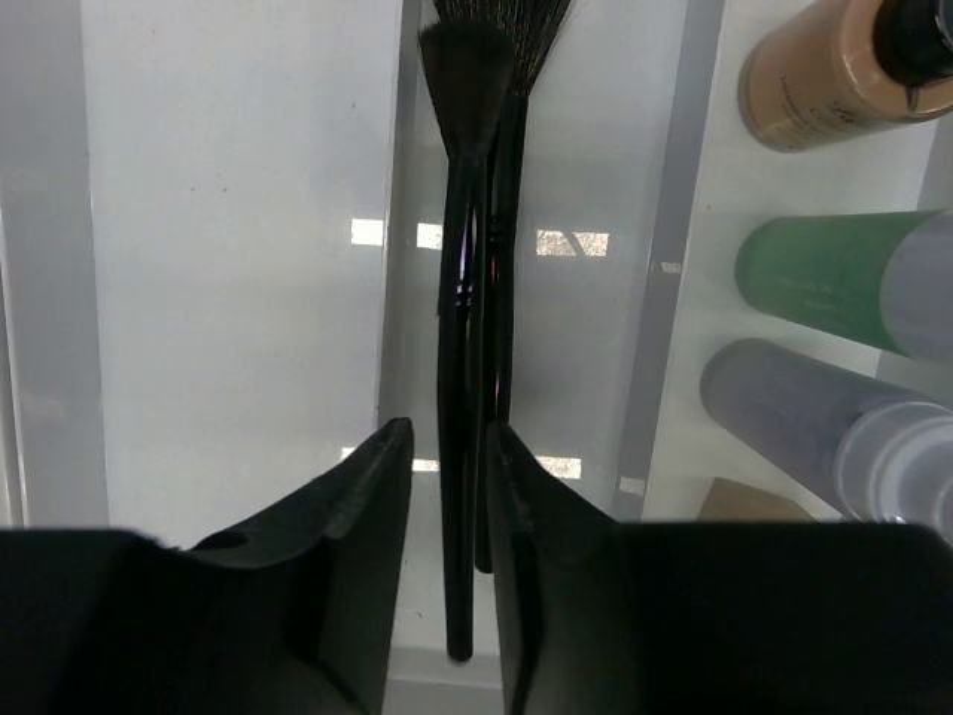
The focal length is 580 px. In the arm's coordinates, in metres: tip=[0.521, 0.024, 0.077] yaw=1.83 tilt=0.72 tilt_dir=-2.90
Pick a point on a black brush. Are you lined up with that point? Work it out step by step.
Black brush: at (468, 55)
Going straight down, the gripper lands at: (450, 426)
Error right in the picture ≈ 0.004 m
Error up in the picture ≈ 0.091 m
Picture right, in the arm's axes = (cos(yaw), sin(yaw)) = (cos(1.83), sin(1.83)) = (-0.256, 0.967)
Picture up, in the arm's axes = (-sin(yaw), cos(yaw)) = (-0.967, -0.256)
Move = error right × picture right + error up × picture up = 0.004 × (-0.256, 0.967) + 0.091 × (-0.967, -0.256) = (-0.089, -0.019) m
Target = tip + move = (0.521, 0.024) + (-0.089, -0.019) = (0.432, 0.005) m
Distance to move = √((-0.089)² + (-0.019)²) = 0.091 m
Lined up (within 0.02 m)? 0.091 ≥ 0.02, so no
